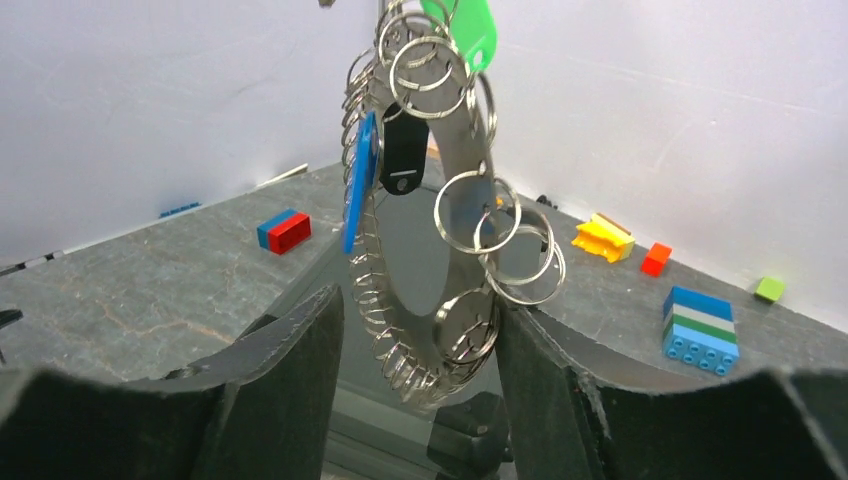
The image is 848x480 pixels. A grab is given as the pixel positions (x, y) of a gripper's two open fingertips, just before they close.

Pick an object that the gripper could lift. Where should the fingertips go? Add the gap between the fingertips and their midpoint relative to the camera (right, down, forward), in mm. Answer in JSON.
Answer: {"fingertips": [[250, 236], [300, 250]], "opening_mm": 78, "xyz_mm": [-201, 2, 591]}

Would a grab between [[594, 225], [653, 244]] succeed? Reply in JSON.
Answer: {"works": false, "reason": "slips"}

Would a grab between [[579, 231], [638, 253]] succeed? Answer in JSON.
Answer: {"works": true}

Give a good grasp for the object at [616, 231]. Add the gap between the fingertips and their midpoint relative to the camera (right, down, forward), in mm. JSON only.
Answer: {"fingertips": [[574, 233], [635, 253]], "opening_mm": 90, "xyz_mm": [275, 2, 650]}

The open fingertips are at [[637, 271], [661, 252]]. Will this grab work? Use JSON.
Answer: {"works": true}

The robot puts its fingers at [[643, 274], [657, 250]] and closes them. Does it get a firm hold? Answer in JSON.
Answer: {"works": true}

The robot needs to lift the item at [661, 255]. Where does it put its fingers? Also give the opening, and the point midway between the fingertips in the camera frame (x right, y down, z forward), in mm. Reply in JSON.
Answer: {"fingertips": [[638, 257], [670, 270]], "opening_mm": 45, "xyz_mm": [334, 32, 618]}

